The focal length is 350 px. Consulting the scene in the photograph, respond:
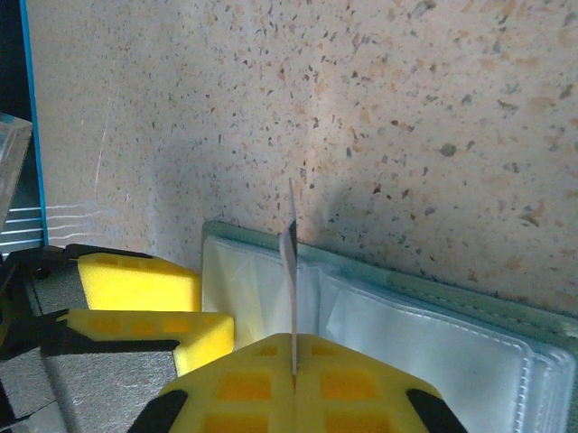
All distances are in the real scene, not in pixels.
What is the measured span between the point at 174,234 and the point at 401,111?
15.2 centimetres

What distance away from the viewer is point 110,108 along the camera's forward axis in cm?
26.2

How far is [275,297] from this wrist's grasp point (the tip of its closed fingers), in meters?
0.040

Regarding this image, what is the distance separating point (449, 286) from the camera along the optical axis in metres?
0.091

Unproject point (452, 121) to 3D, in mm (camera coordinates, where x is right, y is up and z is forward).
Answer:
(40, 24, 87)

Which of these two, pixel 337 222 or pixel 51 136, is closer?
pixel 337 222

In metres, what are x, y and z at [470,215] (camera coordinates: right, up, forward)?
(0.044, 0.001, 0.086)

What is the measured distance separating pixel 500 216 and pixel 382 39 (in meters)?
0.057

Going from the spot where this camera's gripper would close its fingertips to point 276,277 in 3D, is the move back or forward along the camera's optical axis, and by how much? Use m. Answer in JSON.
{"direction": "forward", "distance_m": 0.038}

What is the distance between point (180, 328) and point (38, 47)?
475 mm

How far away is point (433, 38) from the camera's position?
0.088 meters

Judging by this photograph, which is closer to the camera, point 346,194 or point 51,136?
point 346,194

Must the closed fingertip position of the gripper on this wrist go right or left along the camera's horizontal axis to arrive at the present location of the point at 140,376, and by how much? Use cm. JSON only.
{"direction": "left", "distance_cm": 4.8}

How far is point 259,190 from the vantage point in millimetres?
145

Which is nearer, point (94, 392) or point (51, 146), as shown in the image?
point (94, 392)

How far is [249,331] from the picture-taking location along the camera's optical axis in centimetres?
14.4

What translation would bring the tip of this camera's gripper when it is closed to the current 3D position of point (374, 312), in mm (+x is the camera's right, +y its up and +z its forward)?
(23, 8, 10)

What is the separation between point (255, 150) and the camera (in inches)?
5.67

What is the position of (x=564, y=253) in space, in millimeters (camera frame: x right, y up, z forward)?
(57, -7, 73)

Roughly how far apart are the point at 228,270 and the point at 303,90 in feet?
0.263

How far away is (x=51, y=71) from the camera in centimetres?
39.3

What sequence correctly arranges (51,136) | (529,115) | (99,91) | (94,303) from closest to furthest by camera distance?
(529,115) < (94,303) < (99,91) < (51,136)

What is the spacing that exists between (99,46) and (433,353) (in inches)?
11.89

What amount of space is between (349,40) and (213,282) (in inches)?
4.48

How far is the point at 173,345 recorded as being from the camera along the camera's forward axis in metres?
0.114

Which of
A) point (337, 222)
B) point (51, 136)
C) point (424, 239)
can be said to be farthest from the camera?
point (51, 136)

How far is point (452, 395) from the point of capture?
0.289 ft
